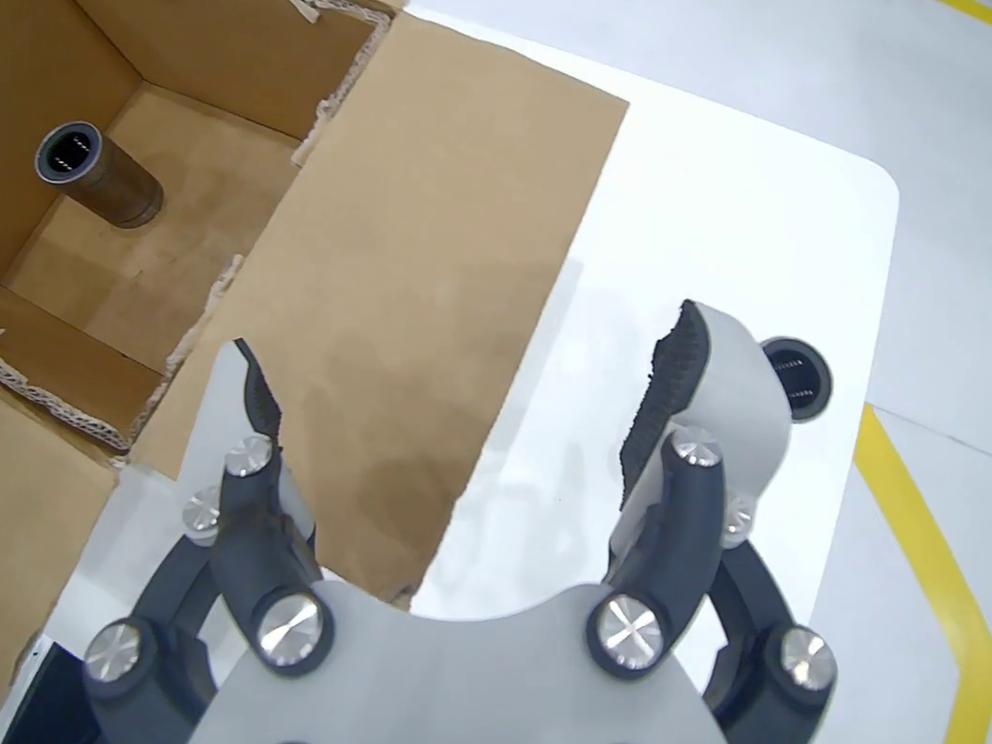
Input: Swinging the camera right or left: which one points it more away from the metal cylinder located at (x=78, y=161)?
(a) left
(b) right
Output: (b) right
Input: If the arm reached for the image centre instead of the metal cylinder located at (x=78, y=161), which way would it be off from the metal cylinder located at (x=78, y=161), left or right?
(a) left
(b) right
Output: (b) right
